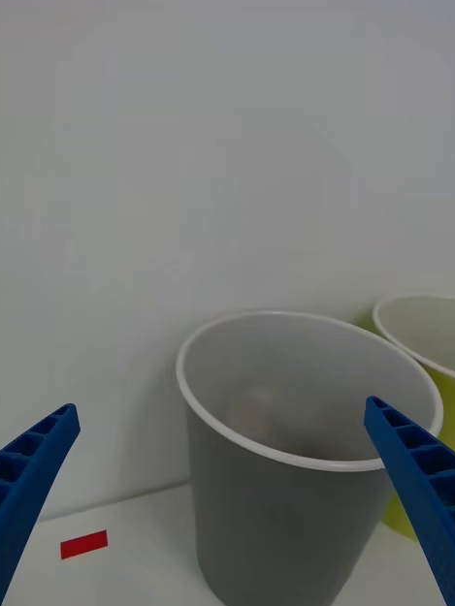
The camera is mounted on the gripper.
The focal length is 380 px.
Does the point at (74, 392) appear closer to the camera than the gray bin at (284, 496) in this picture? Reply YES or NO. NO
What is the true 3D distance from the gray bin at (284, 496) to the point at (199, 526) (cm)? Approximately 14.5 cm
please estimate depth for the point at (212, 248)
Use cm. Approximately 36.2 cm
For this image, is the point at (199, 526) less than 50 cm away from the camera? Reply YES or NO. YES
